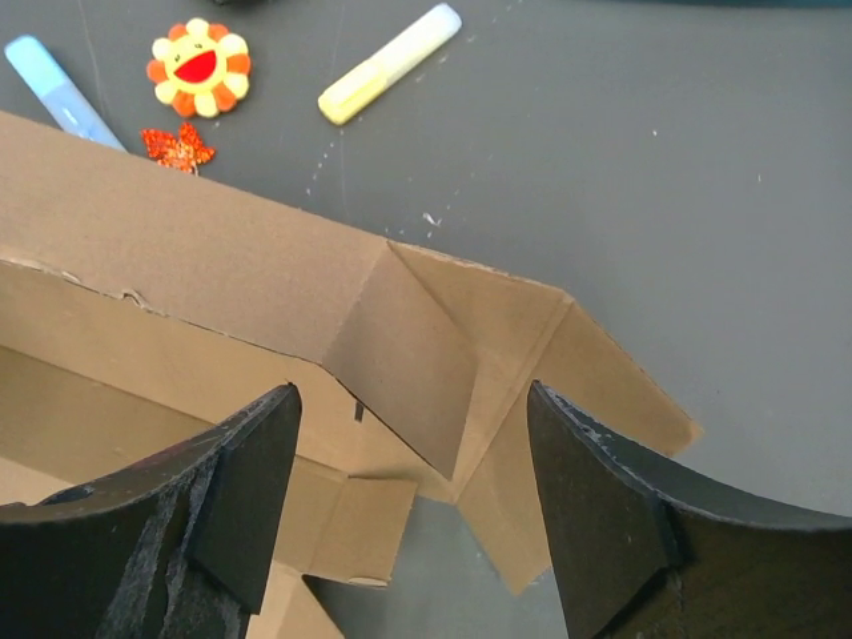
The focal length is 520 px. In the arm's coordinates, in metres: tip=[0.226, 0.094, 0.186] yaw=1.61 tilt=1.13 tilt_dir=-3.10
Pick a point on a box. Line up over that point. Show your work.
Box: pixel (173, 293)
Where the gripper would land: (413, 405)
Offset right in the picture ≈ -0.069 m
Offset up in the picture ≈ 0.029 m
Picture right, in the arm's axes = (cos(yaw), sin(yaw)) = (cos(1.61), sin(1.61)) = (-0.039, 0.999)
Picture up, in the arm's axes = (-sin(yaw), cos(yaw)) = (-0.999, -0.039)
Move = offset right × picture right + offset up × picture up = -0.069 × (-0.039, 0.999) + 0.029 × (-0.999, -0.039) = (-0.026, -0.070) m
Goal = tip + move = (0.226, 0.094) + (-0.026, -0.070) = (0.200, 0.024) m
Distance to move = √((-0.026)² + (-0.070)²) = 0.075 m
Lined up already (within 0.02 m)? 0.075 ≥ 0.02, so no
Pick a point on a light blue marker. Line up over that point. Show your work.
Light blue marker: pixel (33, 63)
Where the gripper would land: (413, 405)
Offset right in the picture ≈ -0.251 m
Offset up in the picture ≈ 0.233 m
Picture right, in the arm's axes = (cos(yaw), sin(yaw)) = (cos(1.61), sin(1.61)) = (-0.039, 0.999)
Picture up, in the arm's axes = (-sin(yaw), cos(yaw)) = (-0.999, -0.039)
Move = offset right × picture right + offset up × picture up = -0.251 × (-0.039, 0.999) + 0.233 × (-0.999, -0.039) = (-0.223, -0.260) m
Goal = tip + move = (0.226, 0.094) + (-0.223, -0.260) = (0.003, -0.166) m
Distance to move = √((-0.223)² + (-0.260)²) = 0.343 m
Lined up already (within 0.02 m)? 0.343 ≥ 0.02, so no
